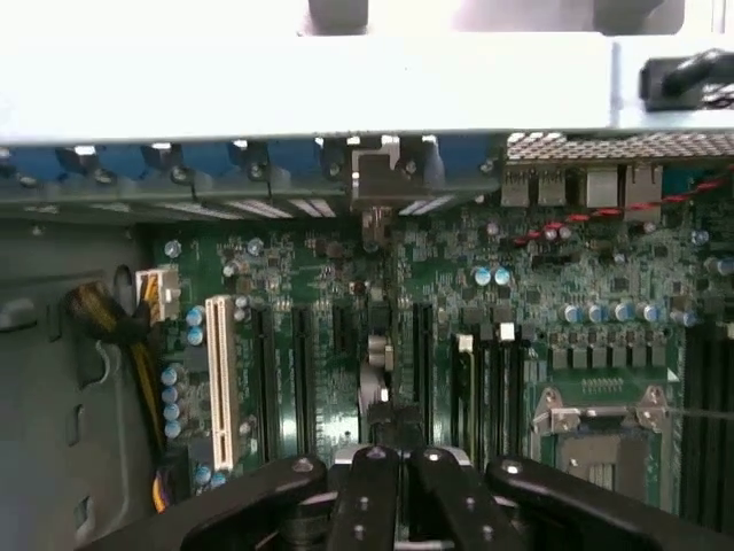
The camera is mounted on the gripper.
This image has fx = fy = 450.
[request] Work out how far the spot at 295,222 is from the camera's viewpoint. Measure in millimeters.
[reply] 229 millimeters
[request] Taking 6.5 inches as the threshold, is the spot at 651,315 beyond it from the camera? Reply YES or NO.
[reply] YES
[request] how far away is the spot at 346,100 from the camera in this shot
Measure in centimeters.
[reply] 7.8 centimeters
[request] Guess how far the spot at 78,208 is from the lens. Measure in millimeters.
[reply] 135 millimeters
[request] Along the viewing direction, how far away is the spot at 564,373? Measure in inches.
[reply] 9.3 inches
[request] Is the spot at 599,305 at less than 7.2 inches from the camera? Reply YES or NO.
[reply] NO
